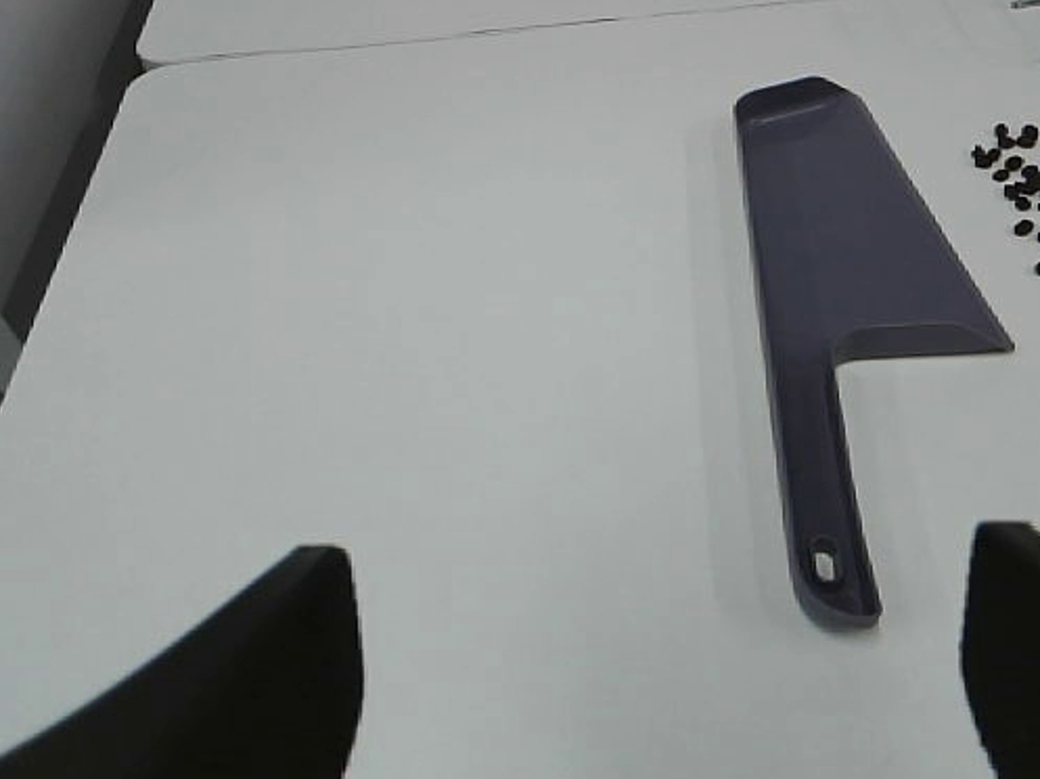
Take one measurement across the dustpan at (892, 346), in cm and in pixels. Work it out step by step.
True size: about 10.7 cm
Endpoints: (766, 362), (1004, 332)
Apparent size = sqrt((1004 - 766)^2 + (362 - 332)^2) = 240 px
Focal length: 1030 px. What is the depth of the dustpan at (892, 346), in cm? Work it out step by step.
Distance = focal length * true size / apparent size = 1030 * 10.7 / 240 = 45.9 cm
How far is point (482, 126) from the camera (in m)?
0.570
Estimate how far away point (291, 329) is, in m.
0.478
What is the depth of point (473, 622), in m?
0.380
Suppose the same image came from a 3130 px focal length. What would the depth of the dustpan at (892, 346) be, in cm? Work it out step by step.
Distance = focal length * true size / apparent size = 3130 * 10.7 / 240 = 139.5 cm
